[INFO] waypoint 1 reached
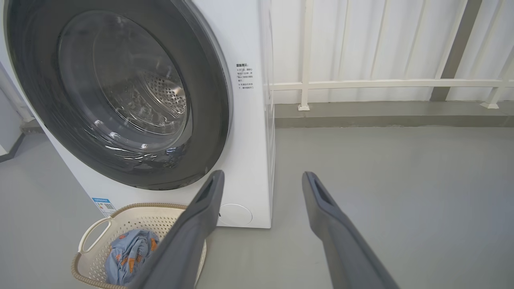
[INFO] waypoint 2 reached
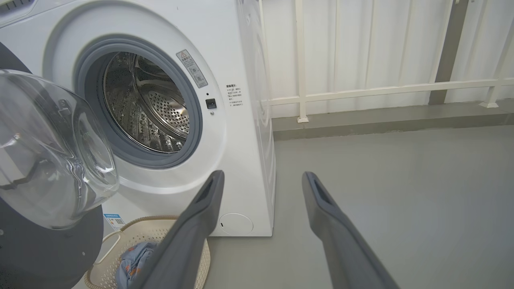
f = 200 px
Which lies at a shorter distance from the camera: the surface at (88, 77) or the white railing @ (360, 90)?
The surface at (88, 77) is closer to the camera.
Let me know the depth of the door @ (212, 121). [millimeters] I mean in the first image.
Roughly 370 millimetres.
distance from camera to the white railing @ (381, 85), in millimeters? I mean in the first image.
Close to 1126 millimetres.
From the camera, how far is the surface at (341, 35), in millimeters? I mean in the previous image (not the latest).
Approximately 1048 millimetres.
